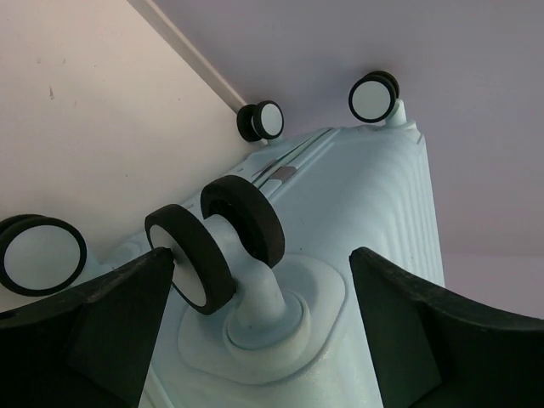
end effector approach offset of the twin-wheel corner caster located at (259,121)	30.3 centimetres
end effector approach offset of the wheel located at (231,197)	1.9 centimetres
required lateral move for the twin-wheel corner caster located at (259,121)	Left
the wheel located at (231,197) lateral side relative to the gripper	Left
